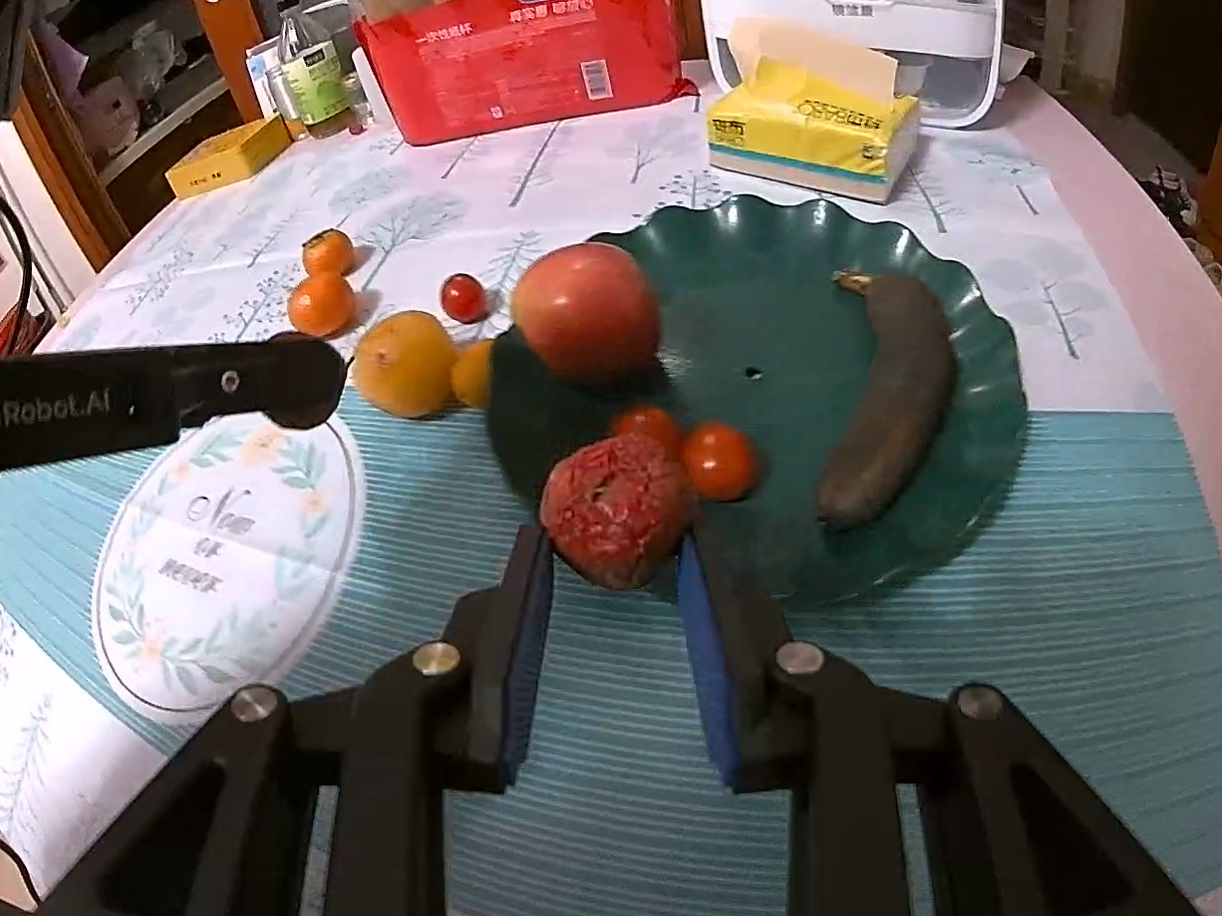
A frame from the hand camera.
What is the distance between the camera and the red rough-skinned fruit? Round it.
About 11 cm.
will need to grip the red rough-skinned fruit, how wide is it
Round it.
3 cm wide.
